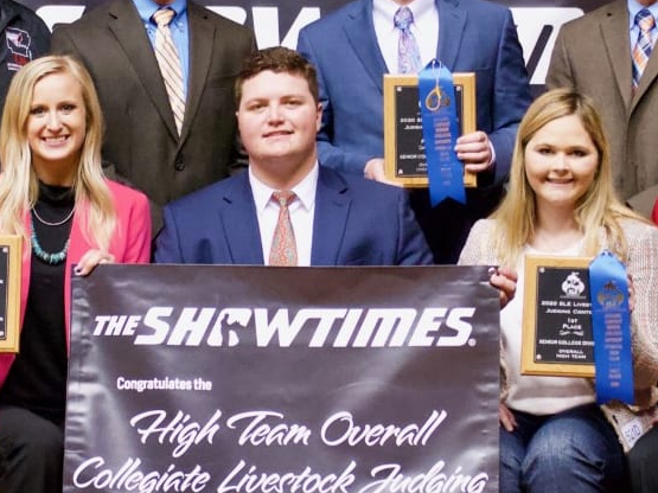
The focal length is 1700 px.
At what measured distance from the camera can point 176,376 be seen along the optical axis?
4.43 m

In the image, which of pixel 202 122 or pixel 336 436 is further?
pixel 202 122

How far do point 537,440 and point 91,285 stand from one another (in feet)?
4.07

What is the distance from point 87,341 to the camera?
4448 millimetres

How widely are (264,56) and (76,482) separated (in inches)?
50.7

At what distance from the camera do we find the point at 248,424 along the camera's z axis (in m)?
4.41

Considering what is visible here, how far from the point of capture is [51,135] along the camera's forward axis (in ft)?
15.4

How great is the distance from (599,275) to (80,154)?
1.49 metres

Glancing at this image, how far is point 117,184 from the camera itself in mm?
4814

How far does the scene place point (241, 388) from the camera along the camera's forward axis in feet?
14.5

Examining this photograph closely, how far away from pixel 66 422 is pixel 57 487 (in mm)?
203

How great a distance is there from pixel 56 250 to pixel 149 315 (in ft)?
1.31

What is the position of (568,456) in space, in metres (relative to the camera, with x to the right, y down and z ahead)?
(0.62, 0.54, 4.40)

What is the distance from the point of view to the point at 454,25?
5204 millimetres

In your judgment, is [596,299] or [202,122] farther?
[202,122]

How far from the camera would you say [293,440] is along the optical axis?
4402 millimetres

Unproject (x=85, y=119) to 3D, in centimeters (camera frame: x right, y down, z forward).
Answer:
(-68, -36, 476)

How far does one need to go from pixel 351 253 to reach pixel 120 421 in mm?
776

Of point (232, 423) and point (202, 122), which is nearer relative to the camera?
point (232, 423)

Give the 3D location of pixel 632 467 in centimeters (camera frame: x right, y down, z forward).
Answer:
(79, 58, 447)

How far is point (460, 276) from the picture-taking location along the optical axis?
14.4 ft
